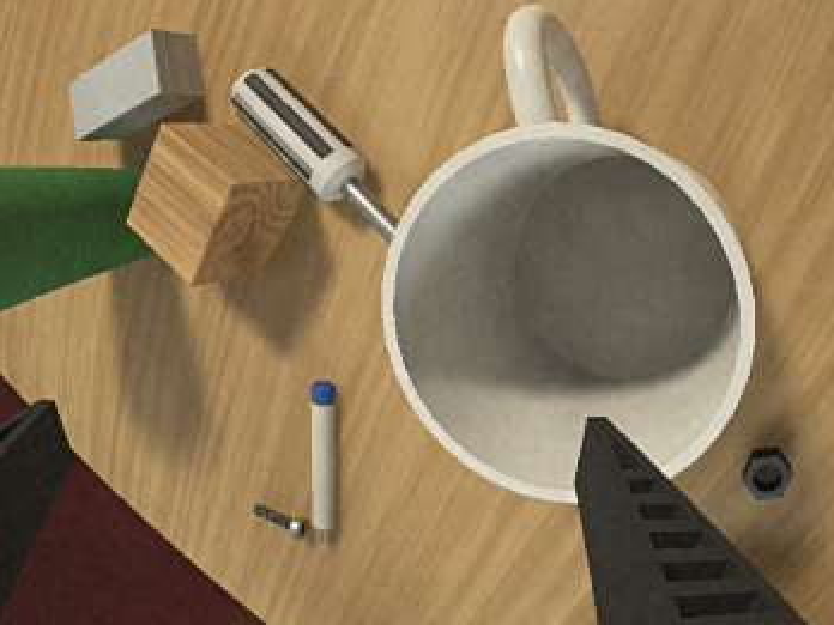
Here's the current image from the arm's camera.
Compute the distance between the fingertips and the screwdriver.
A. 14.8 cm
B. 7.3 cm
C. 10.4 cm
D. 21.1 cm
A
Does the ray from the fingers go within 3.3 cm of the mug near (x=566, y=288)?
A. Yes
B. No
B
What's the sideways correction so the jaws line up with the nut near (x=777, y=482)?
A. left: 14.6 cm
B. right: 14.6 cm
B
